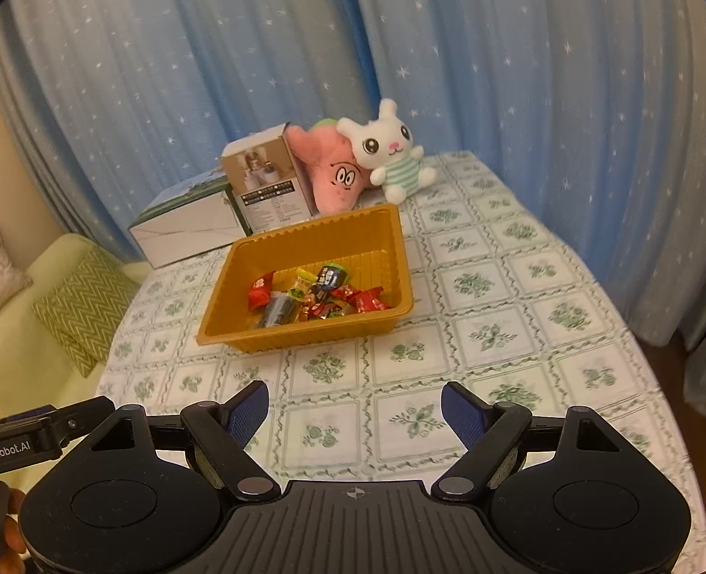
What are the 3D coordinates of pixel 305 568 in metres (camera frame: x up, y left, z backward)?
(-0.039, 0.007, -0.036)

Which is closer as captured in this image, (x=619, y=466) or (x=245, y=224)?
(x=619, y=466)

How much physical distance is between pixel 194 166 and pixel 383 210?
2.474ft

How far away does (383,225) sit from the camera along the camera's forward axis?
1.616ft

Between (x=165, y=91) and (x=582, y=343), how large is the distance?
1.111 m

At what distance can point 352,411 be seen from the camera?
339mm

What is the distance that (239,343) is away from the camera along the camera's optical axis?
411 mm

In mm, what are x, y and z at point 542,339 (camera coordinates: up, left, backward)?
(-56, -209, -334)

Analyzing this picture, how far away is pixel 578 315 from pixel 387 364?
236mm

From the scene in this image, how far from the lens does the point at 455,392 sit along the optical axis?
11.3 centimetres

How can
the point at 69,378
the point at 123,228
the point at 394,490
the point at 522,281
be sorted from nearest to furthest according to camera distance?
the point at 394,490 → the point at 522,281 → the point at 69,378 → the point at 123,228

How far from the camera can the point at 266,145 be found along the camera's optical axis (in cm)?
57.1

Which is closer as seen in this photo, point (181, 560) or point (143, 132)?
point (181, 560)

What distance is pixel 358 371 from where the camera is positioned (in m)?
0.376

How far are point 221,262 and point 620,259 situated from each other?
1180 mm

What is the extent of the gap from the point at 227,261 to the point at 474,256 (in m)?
0.365

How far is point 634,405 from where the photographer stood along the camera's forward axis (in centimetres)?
23.7

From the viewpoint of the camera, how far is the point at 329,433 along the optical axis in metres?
0.326

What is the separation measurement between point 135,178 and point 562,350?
1.353 metres

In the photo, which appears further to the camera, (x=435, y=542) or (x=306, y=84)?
(x=306, y=84)

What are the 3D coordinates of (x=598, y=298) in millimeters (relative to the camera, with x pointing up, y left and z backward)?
(-10, -304, -346)

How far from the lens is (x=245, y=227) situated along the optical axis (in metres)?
0.664

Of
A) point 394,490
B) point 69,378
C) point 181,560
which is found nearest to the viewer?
point 181,560
